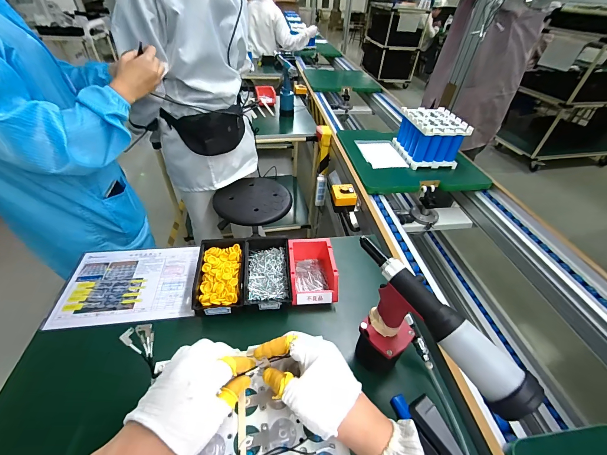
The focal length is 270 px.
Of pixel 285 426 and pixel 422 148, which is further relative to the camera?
pixel 422 148

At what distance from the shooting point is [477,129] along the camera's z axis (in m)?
1.460

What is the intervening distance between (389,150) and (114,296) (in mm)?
1065

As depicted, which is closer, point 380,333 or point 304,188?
point 380,333

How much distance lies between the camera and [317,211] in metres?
1.573

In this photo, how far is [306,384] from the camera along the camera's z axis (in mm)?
309

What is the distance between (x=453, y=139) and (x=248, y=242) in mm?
823

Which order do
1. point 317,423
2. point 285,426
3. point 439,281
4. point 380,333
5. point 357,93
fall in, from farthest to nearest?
point 357,93 > point 439,281 > point 380,333 > point 285,426 > point 317,423

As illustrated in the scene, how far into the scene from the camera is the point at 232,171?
43.96 inches

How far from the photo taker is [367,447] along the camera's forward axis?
11.24 inches

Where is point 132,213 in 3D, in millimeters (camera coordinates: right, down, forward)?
(-514, -43, 818)

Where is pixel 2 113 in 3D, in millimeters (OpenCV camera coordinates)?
(-490, -186, 443)

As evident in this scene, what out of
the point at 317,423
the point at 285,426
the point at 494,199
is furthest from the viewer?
the point at 494,199

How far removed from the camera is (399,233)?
82.3 centimetres

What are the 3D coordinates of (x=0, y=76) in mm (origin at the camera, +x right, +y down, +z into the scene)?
(-502, -251, 452)

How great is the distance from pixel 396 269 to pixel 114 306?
60.5 centimetres

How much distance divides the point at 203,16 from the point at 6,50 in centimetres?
47.1

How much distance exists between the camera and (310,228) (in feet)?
5.629

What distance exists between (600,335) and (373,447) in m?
0.729

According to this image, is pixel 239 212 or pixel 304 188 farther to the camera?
pixel 304 188

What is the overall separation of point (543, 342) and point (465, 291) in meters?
1.673

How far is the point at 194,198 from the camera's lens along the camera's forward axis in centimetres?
116.3

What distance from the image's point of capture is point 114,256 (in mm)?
709
